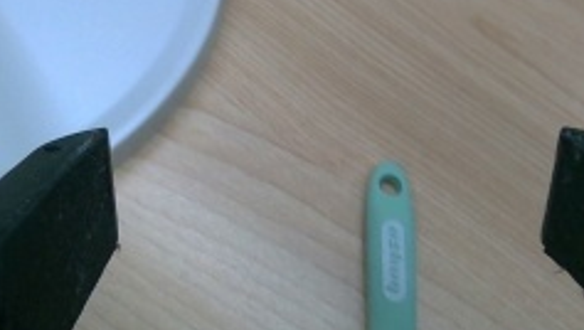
Q: Please give distance of the green utensil handle at (390, 279) from the spot at (395, 168).
A: Close to 0.036 m.
Q: What is the distance between the camera and the green utensil handle at (390, 279)?
A: Maybe 0.162 m.
Q: What's the distance from my viewpoint to the spot at (65, 70)?
A: Estimated at 0.174 m.
